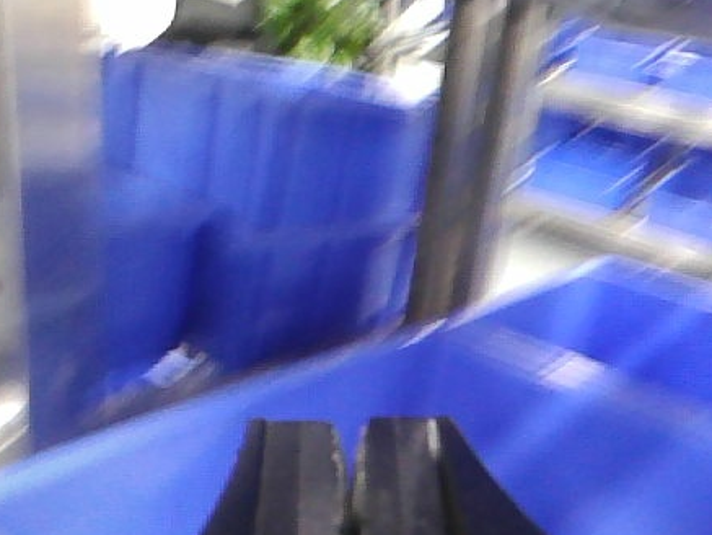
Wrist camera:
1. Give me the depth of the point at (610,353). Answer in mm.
1043
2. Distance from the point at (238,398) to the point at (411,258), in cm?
59.5
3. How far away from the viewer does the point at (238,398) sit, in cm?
51.2
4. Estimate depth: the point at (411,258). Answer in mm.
1080
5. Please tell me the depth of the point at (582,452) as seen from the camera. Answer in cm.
65.8
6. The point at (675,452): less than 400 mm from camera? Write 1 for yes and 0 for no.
0
